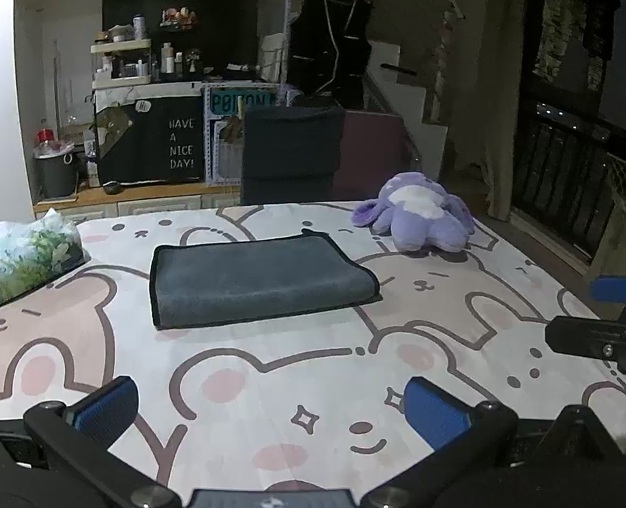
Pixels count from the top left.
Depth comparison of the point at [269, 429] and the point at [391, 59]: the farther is the point at [391, 59].
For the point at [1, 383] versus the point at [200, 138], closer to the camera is the point at [1, 383].
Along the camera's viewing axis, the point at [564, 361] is 48.3 centimeters out.
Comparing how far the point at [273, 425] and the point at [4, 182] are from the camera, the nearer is the point at [273, 425].
